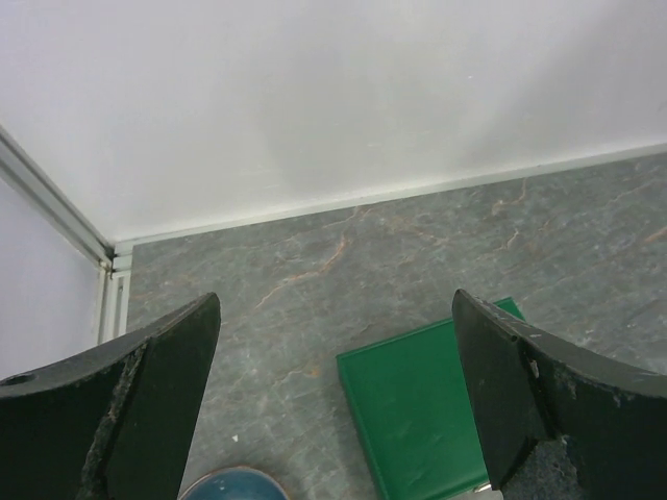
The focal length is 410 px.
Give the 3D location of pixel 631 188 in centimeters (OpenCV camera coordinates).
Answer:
(50.6, -11.0, 70.1)

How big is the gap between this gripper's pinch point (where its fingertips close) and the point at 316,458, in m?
0.42

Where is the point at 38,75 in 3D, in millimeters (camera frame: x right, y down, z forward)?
(-332, -194, 445)

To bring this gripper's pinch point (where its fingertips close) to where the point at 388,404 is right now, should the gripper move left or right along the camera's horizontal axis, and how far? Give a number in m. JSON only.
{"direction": "right", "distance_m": 0.054}

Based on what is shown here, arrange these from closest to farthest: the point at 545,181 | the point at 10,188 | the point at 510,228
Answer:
the point at 10,188, the point at 510,228, the point at 545,181

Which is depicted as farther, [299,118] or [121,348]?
[299,118]

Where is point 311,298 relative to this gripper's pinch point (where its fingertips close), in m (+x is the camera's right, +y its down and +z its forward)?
(-0.040, 0.051, 0.459)

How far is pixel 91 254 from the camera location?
0.65 m

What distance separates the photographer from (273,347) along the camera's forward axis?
56.9 cm

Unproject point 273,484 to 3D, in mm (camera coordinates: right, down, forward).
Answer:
(-71, 253, 439)

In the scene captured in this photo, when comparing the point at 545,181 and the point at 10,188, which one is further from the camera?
the point at 545,181

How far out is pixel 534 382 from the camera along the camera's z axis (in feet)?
0.29

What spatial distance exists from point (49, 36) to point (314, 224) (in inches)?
16.05

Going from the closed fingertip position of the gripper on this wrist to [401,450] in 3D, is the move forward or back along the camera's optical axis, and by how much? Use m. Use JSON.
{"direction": "forward", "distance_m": 0.263}

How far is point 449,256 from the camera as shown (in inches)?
25.15

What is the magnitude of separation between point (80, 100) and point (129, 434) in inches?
20.43

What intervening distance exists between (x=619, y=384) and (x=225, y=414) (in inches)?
20.86

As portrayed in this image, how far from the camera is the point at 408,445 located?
16.32 inches

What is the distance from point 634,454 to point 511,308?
466 millimetres

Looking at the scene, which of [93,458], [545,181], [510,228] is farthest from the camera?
[545,181]

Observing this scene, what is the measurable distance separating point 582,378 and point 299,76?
0.51 meters

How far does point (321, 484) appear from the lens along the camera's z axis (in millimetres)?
477

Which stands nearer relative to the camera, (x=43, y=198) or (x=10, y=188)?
(x=10, y=188)

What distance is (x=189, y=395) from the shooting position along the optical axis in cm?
11.9

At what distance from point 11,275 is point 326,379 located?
15.83 inches

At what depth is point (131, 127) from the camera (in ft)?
1.71

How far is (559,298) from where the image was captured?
0.59 m
